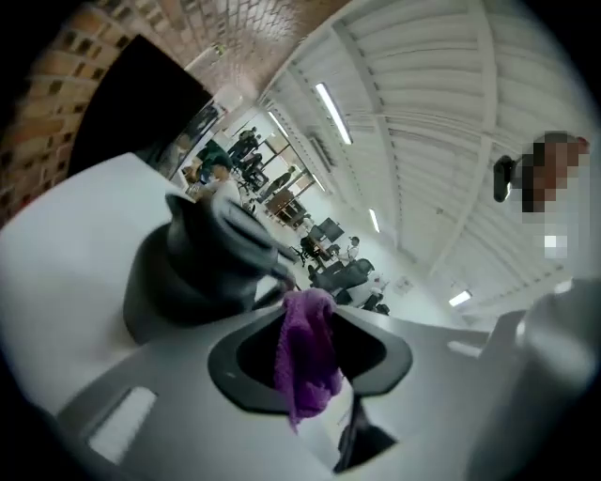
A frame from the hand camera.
Pixel (417, 196) and pixel (414, 212): distance? I need it in centimeters. Leave out the unit. -> 56
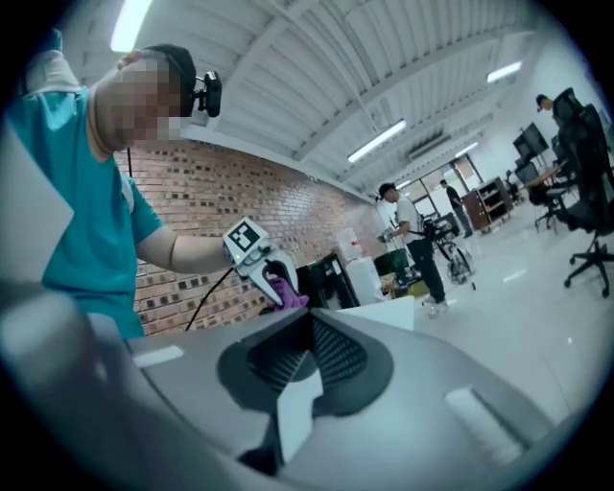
Pixel (294, 249) and pixel (330, 260): distance? I need it in centimeters. Leave out the unit. -> 28
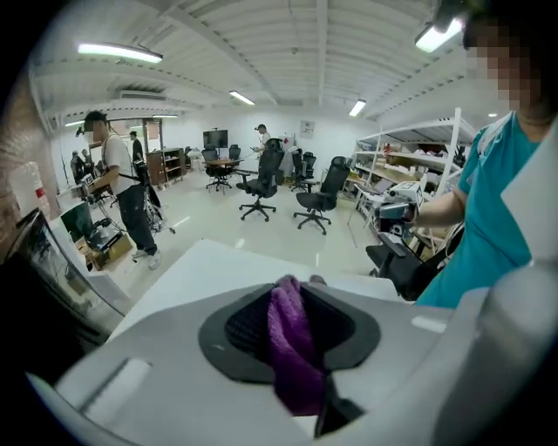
Pixel (182, 199) and pixel (306, 125): distance? I need it in centimeters. Leave out the unit. -> 430
